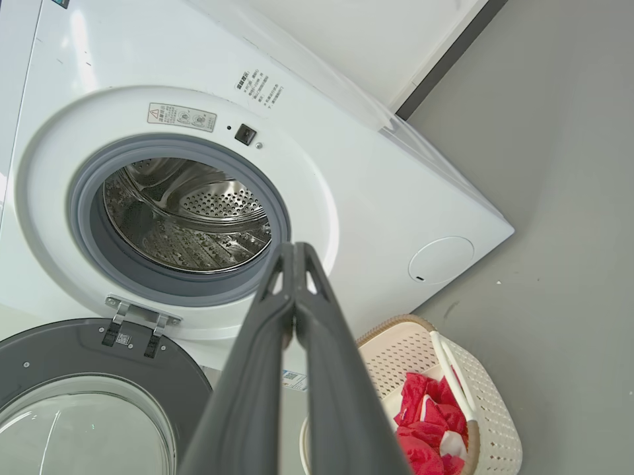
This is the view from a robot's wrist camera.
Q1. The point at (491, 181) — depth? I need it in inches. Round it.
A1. 28 inches

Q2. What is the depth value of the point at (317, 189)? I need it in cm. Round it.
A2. 49 centimetres

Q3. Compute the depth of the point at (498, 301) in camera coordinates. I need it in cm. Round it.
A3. 59 centimetres

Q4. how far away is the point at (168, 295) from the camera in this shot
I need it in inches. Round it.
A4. 23 inches

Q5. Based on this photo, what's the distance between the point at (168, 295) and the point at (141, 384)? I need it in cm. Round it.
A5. 16 centimetres

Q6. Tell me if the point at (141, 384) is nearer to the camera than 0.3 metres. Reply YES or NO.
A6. NO

